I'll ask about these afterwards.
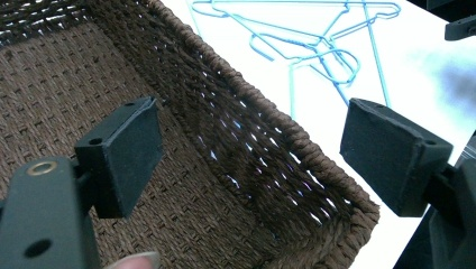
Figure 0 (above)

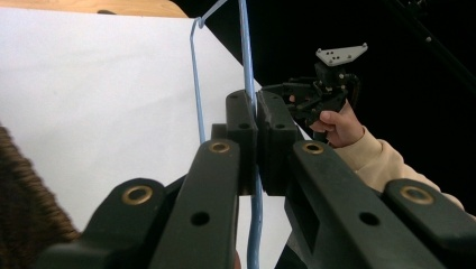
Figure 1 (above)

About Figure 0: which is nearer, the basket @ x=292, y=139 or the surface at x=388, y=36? The basket @ x=292, y=139.
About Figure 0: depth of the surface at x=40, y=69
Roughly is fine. 26 centimeters.
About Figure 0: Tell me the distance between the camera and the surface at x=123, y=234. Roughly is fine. 19 centimeters.
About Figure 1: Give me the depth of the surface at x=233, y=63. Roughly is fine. 62 centimeters.
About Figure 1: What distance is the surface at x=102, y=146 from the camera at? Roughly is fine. 28 centimeters.
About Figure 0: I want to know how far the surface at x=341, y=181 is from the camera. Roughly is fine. 11 centimeters.
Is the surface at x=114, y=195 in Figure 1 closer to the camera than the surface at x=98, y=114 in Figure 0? Yes.
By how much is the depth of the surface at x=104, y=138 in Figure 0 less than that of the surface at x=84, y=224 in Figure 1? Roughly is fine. 16 centimeters.
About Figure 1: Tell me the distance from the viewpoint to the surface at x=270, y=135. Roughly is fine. 9 centimeters.
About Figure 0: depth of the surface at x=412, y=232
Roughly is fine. 23 centimeters.
